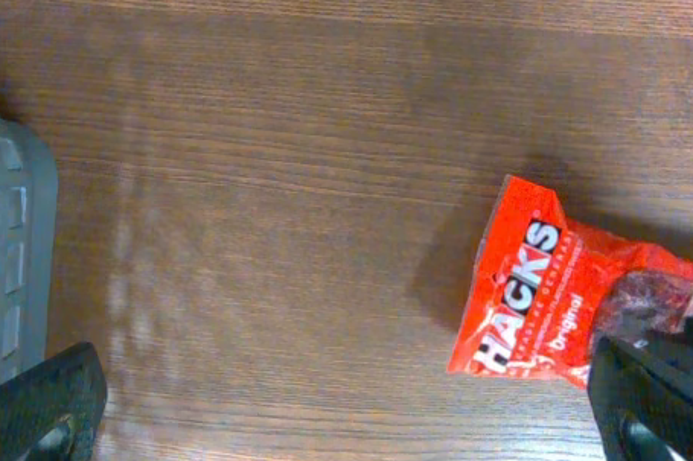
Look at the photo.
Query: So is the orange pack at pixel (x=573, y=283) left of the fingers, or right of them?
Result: Going by the photo, right.
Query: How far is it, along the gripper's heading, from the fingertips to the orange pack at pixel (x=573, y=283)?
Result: Approximately 5.4 inches.
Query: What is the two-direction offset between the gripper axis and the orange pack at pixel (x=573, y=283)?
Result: Shift 4.6 inches right and 3.3 inches down.
